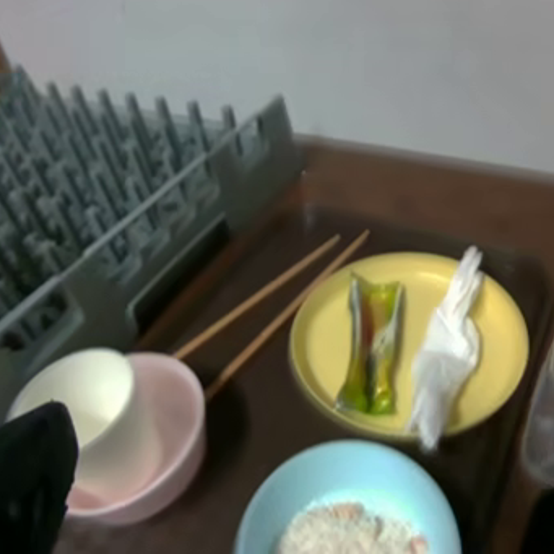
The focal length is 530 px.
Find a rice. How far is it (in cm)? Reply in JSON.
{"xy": [338, 528], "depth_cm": 32.3}
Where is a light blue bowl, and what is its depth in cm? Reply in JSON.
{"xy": [345, 470], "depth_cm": 32.9}
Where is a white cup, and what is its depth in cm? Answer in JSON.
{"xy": [90, 380], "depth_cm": 34.6}
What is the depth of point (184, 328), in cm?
47.5
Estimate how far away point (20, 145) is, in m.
0.715
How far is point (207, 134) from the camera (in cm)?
67.0
